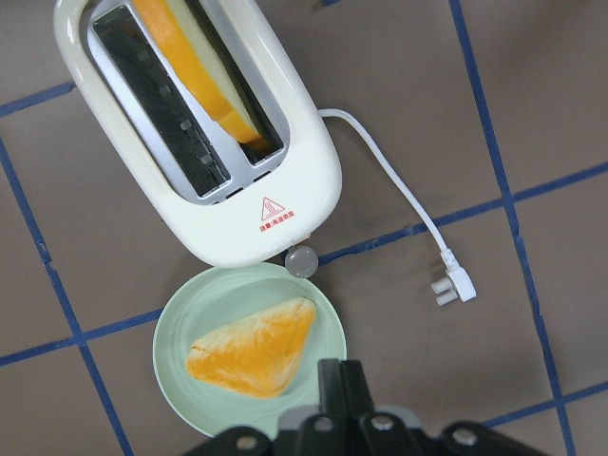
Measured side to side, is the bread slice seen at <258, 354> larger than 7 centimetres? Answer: Yes.
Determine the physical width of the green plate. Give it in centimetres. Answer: 19.7 centimetres.
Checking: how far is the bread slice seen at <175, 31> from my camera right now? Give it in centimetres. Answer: 20.7 centimetres.
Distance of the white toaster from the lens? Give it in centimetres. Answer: 22.9 centimetres.
